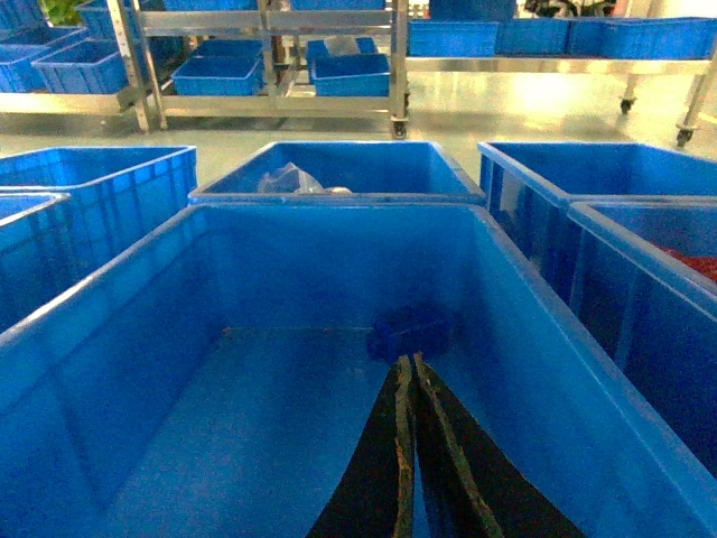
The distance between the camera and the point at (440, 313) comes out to 49.1 centimeters.
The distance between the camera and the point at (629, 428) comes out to 18.0 centimeters.
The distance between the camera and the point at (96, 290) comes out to 30.7 centimeters.
